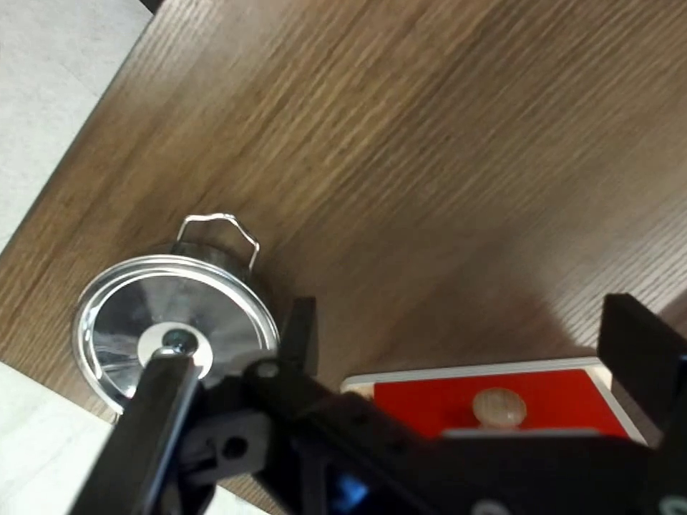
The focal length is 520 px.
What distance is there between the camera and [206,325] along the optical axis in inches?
10.09

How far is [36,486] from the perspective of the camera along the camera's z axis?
137.7cm

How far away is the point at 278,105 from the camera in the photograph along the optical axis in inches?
9.52

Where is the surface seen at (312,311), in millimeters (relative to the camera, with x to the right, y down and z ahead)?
(-9, 15, 147)

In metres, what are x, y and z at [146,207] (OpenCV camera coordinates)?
(-0.097, -0.025, 0.266)

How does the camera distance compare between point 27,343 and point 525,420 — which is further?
point 27,343

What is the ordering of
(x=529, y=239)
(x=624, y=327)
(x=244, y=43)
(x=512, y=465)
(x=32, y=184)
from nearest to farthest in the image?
(x=512, y=465), (x=624, y=327), (x=244, y=43), (x=529, y=239), (x=32, y=184)

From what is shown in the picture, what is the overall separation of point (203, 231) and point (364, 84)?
0.107 metres

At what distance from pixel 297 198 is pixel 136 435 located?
0.575 ft

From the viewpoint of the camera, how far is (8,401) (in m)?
1.256

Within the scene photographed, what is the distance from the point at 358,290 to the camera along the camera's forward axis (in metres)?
0.276

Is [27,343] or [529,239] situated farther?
[27,343]

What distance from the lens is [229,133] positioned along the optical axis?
24.9cm

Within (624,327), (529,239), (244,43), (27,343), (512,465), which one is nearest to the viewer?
(512,465)

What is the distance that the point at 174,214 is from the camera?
26.6 centimetres

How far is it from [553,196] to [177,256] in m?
0.179

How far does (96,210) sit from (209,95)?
84 mm

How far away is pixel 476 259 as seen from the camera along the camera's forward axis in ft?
0.866

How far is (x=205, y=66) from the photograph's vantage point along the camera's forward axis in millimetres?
237

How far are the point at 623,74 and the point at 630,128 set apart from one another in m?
0.025

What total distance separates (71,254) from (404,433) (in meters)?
0.247

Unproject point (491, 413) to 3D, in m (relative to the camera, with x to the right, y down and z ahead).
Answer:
(0.068, 0.071, 0.237)

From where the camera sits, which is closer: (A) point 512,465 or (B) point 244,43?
(A) point 512,465
